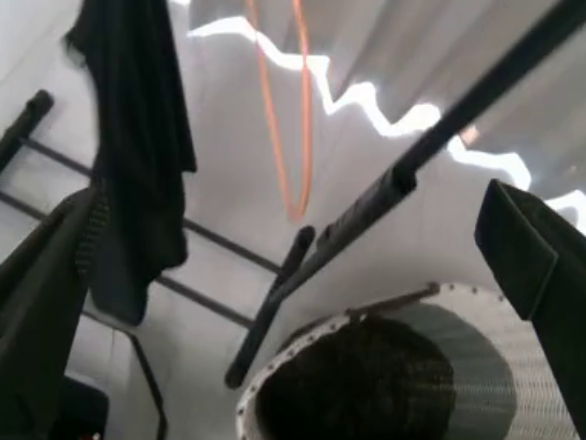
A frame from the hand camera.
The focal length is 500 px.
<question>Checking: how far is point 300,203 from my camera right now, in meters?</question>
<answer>about 1.228 meters</answer>
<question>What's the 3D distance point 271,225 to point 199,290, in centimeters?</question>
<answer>about 23.1 centimeters</answer>
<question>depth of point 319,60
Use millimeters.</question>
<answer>about 1312 millimeters</answer>
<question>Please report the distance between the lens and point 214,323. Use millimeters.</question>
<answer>about 1102 millimeters</answer>
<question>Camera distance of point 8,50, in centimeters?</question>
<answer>about 117.3 centimeters</answer>
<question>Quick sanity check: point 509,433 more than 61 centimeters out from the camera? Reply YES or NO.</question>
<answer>YES</answer>
